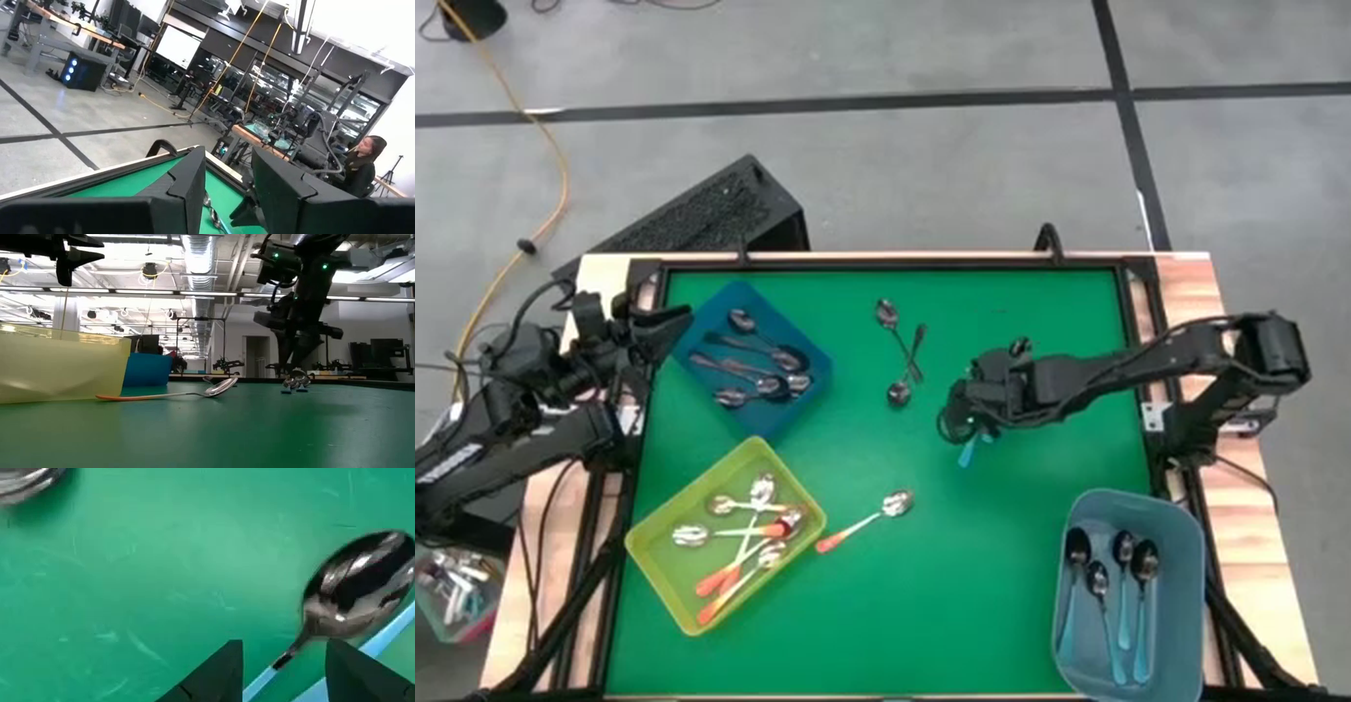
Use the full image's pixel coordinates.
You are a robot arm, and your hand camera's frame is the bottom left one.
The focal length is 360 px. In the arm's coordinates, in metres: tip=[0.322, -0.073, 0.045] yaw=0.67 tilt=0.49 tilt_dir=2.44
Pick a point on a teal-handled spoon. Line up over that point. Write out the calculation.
Teal-handled spoon: at (361, 585)
Going straight down, the gripper lands at: (282, 651)
Offset right in the image: about 0.033 m
Offset up in the image: about 0.027 m
Image right, in the arm's axes = (cos(yaw), sin(yaw)) = (cos(0.67), sin(0.67)) = (0.784, 0.621)
Image up, in the arm's axes = (-sin(yaw), cos(yaw)) = (-0.621, 0.784)
Move = offset right * image right + offset up * image up = 0.033 * (0.784, 0.621) + 0.027 * (-0.621, 0.784) = (0.009, 0.042) m
Goal = tip + move = (0.322, -0.073) + (0.009, 0.042) = (0.331, -0.031) m
Length of the move = sqrt(0.009^2 + 0.042^2) = 0.043 m
Lined up before moving (within 0.02 m)? 0.043 >= 0.02, so no
